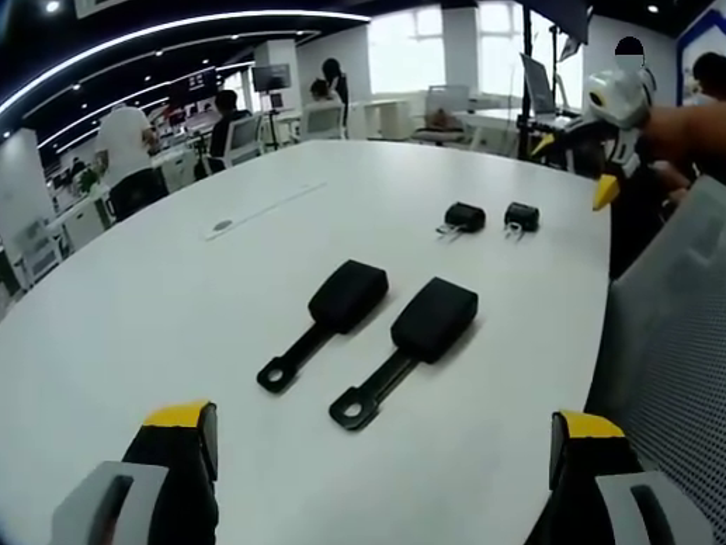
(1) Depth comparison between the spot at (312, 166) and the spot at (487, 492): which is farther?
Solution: The spot at (312, 166)
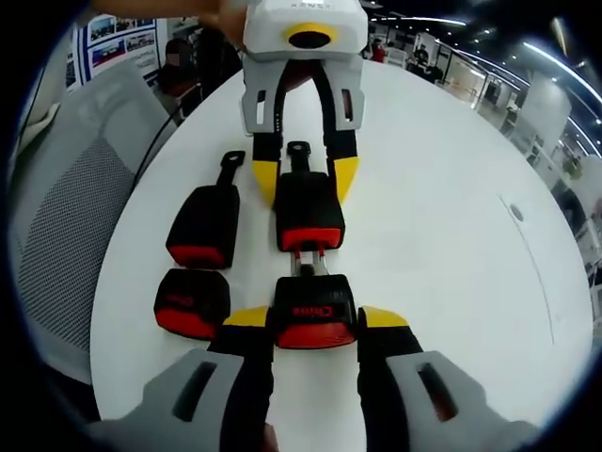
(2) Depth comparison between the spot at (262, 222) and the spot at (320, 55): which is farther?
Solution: The spot at (262, 222)
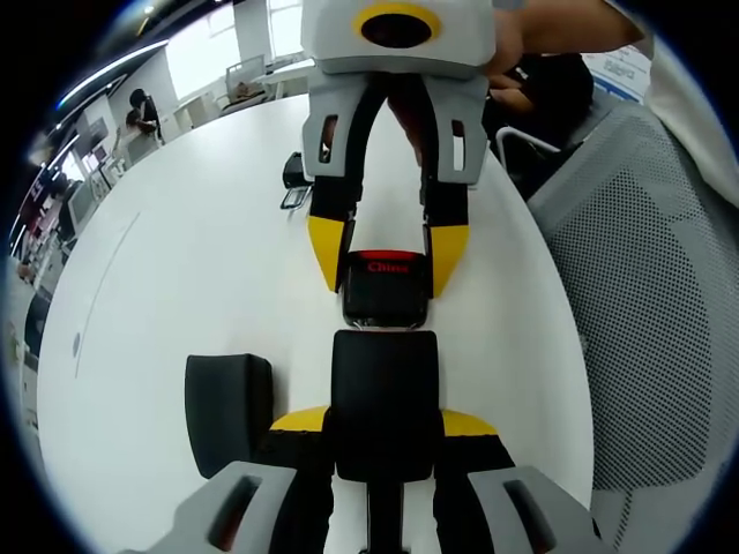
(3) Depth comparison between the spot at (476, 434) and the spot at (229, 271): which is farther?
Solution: The spot at (229, 271)
